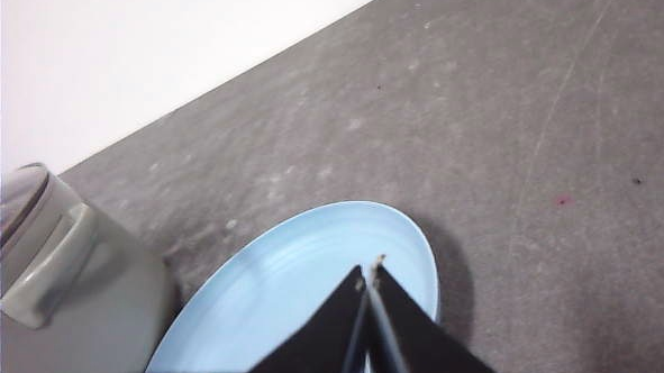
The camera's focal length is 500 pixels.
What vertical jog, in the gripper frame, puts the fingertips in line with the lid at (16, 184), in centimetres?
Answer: Move the gripper 6.7 centimetres down.
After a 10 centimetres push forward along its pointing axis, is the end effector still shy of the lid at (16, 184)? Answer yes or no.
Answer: yes
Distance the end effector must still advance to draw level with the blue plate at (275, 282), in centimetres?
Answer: That'd be 18.8 centimetres.
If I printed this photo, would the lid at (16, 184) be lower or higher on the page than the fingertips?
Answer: The lid at (16, 184) is higher in the photo.
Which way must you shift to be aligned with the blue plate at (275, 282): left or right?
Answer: Easy: left.
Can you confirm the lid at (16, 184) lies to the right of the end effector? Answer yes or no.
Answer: no
